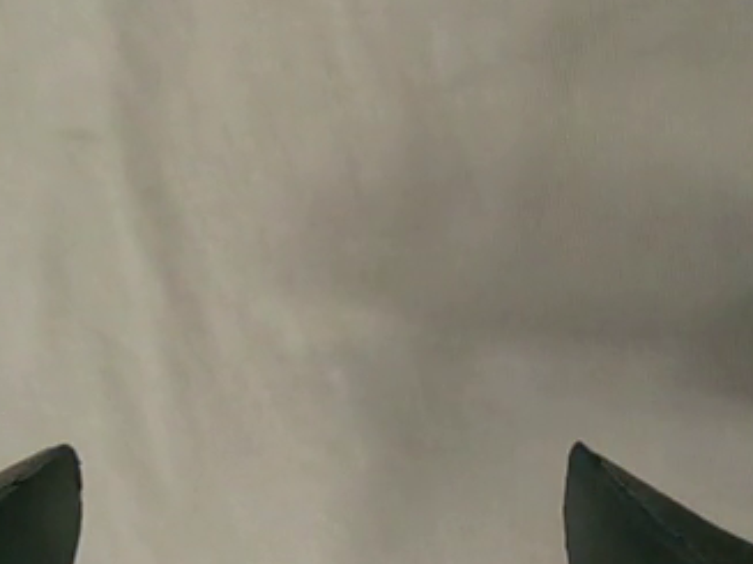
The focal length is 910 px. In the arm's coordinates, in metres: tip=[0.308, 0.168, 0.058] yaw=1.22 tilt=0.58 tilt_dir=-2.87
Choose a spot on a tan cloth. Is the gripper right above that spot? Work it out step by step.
Tan cloth: pixel (318, 166)
Spot straight below the gripper: (404, 364)
Gap right in the image: about -0.018 m
Gap up in the image: about 0.039 m
Image right, in the arm's axes = (cos(yaw), sin(yaw)) = (cos(1.22), sin(1.22)) = (0.344, 0.939)
Image up, in the arm's axes = (-sin(yaw), cos(yaw)) = (-0.939, 0.344)
Move = gap right * image right + gap up * image up = -0.018 * (0.344, 0.939) + 0.039 * (-0.939, 0.344) = (-0.043, -0.003) m
Target = tip + move = (0.308, 0.168) + (-0.043, -0.003) = (0.265, 0.165) m
Distance to move = sqrt((-0.043)^2 + (-0.003)^2) = 0.043 m
Lined up (within 0.02 m)? 0.043 >= 0.02, so no
